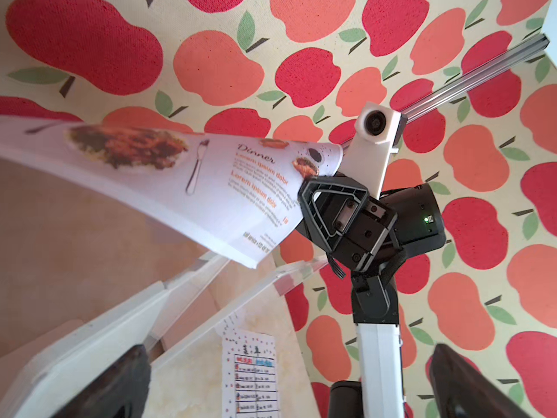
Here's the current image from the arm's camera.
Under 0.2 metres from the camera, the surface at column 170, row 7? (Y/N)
N

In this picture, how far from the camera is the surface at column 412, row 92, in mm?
806 millimetres

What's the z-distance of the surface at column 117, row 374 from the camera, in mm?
83 millimetres

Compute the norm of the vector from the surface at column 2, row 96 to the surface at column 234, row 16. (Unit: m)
0.350 metres

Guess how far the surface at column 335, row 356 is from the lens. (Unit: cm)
92.6 centimetres

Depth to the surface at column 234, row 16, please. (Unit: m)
0.434 metres

